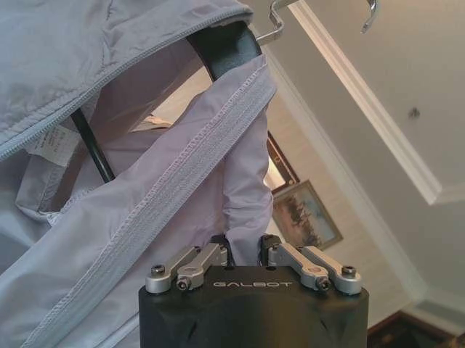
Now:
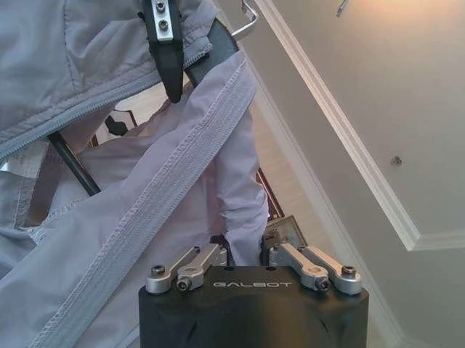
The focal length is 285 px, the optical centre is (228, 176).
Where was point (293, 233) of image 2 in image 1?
[310, 198]
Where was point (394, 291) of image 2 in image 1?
[415, 246]
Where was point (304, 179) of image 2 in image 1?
[316, 142]
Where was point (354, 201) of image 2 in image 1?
[370, 159]
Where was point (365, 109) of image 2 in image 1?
[377, 60]
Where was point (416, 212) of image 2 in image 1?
[436, 164]
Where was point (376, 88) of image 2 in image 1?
[389, 36]
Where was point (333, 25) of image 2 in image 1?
out of view
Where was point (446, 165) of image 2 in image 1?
out of view
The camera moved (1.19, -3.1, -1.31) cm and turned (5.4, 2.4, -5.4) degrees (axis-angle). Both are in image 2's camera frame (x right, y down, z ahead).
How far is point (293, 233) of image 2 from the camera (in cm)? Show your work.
Match in image 1: (310, 198)
Lens distortion: small
Without the rotation = (310, 198) rotated by (-5.4, -2.4, 5.4) degrees = (295, 232)
Shift in x = 295 - 293 = 2 px, too small to triangulate
Estimated depth ≈ 351.6 cm
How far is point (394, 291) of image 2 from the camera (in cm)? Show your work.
Match in image 1: (415, 246)
Lens distortion: small
Without the rotation = (415, 246) rotated by (-5.4, -2.4, 5.4) degrees = (395, 290)
Shift in x = 395 - 394 = 1 px, too small to triangulate
Estimated depth ≈ 304.6 cm
